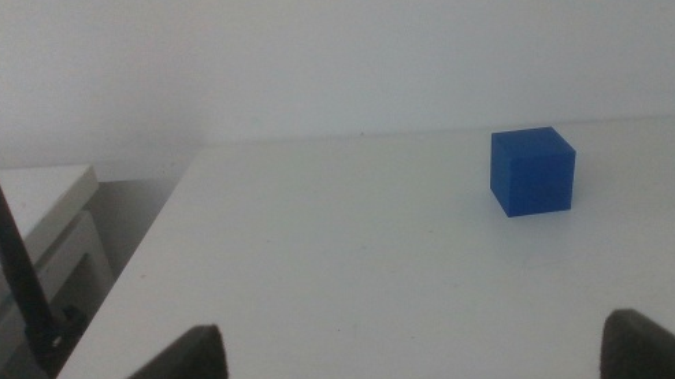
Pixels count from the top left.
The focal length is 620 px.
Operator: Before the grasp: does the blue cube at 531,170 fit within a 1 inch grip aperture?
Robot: No.
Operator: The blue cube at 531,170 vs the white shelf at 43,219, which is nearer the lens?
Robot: The blue cube.
